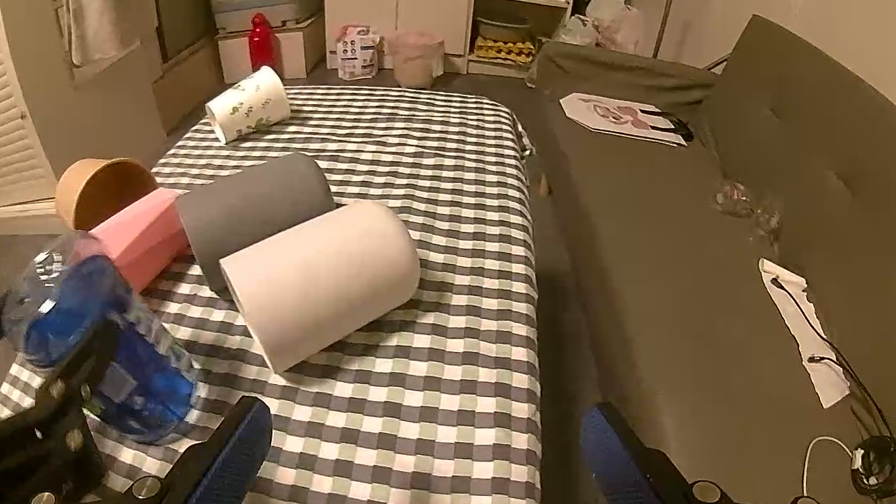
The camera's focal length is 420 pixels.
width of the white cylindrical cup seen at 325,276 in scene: 6.6 centimeters
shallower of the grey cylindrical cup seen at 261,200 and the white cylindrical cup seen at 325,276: the white cylindrical cup
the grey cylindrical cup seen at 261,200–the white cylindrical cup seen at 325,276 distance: 8.3 centimeters
